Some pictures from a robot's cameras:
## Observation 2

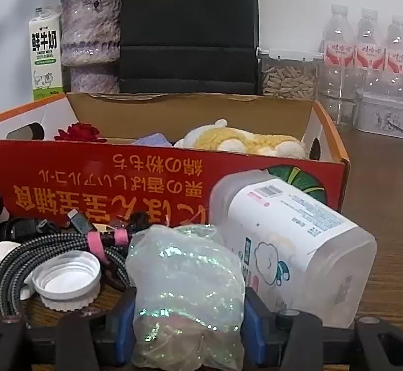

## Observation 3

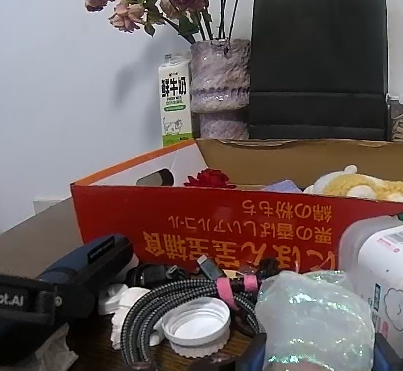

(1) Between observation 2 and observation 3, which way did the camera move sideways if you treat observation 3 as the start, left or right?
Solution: Right.
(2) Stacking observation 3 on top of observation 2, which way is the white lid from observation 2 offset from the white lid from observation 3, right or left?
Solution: Left.
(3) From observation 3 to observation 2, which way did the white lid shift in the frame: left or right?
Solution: Left.
